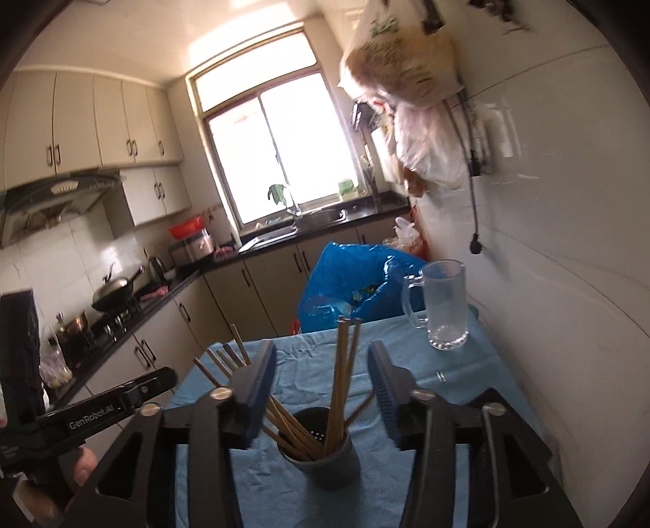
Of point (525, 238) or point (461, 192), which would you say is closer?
point (525, 238)

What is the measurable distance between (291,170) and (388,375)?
207.1 cm

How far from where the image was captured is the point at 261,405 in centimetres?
8.0

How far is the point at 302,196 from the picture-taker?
1992 mm

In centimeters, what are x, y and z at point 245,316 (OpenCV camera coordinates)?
(-54.4, 25.2, 174.2)

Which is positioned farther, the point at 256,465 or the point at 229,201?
the point at 229,201

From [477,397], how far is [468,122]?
0.526 m

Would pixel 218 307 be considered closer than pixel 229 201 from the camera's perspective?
Yes

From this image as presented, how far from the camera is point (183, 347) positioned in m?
1.281

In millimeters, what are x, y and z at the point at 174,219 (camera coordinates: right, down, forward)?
(-1408, -596, 2058)

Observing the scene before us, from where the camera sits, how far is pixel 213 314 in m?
1.664

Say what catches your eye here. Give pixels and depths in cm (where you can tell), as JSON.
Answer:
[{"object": "clear glass mug", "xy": [443, 309]}, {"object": "dark grey holder cup", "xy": [323, 449]}, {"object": "blue plastic bag", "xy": [349, 280], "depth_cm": 83.2}]

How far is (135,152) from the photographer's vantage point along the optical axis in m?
1.233

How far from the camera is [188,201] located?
195.1 centimetres

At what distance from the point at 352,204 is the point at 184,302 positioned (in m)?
1.400

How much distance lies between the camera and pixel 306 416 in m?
0.272

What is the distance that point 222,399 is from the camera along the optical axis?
0.237 ft

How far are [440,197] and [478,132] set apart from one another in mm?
416
